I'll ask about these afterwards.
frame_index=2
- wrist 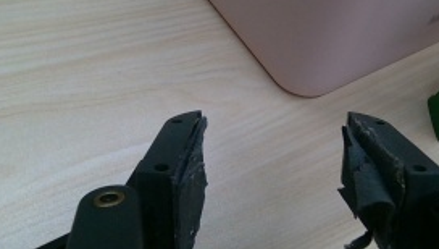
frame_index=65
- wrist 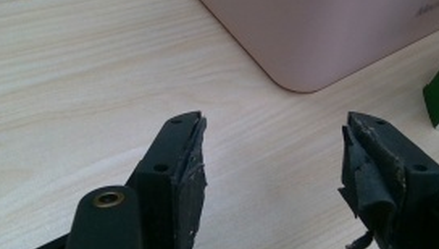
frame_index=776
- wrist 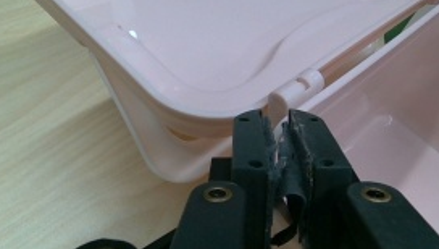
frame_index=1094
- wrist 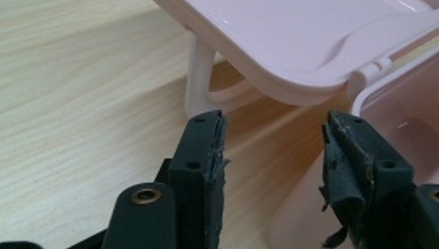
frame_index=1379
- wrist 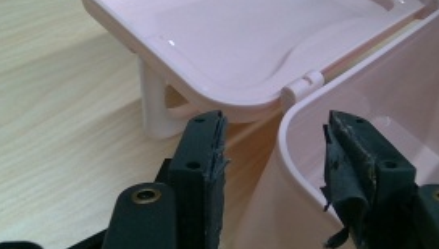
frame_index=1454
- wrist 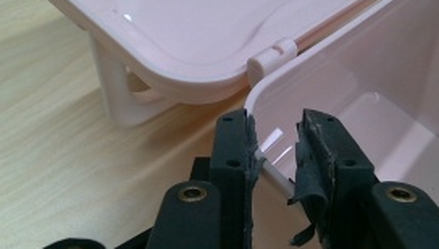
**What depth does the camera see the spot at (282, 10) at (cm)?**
Depth: 18.3 cm.

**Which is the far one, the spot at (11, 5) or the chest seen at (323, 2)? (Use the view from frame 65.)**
The spot at (11, 5) is further.

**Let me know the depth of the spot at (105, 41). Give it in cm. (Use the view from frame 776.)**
12.4 cm.

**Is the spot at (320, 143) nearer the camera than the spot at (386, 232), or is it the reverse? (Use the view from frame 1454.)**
The spot at (386, 232) is in front.

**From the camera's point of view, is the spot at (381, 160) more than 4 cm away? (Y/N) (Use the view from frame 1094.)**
Y.

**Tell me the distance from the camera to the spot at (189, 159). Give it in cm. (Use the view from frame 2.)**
8.4 cm, roughly.

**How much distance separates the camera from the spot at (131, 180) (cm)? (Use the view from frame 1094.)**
23.3 cm from the camera.

